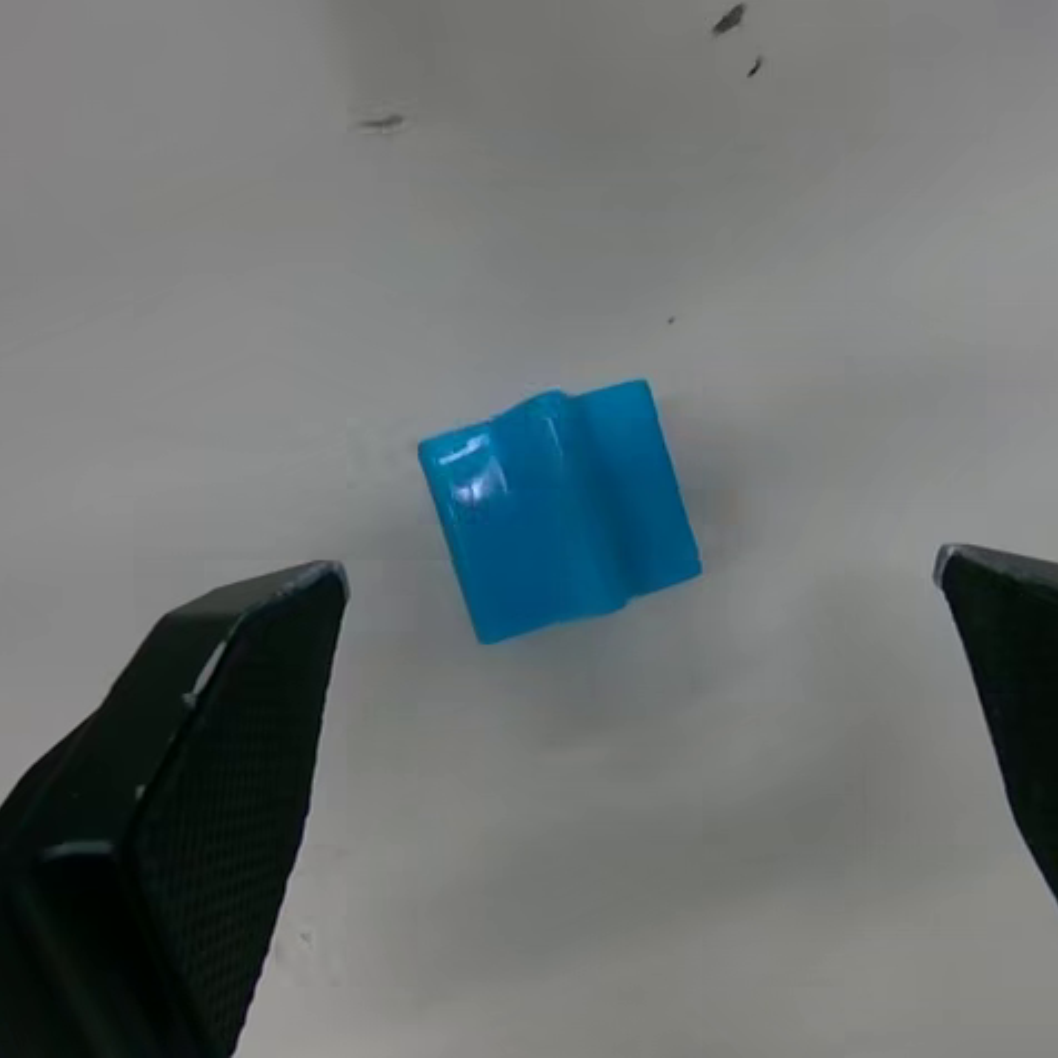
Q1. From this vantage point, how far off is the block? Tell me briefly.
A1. I'd say 115 millimetres.

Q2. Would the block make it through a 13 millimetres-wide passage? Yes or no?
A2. No.

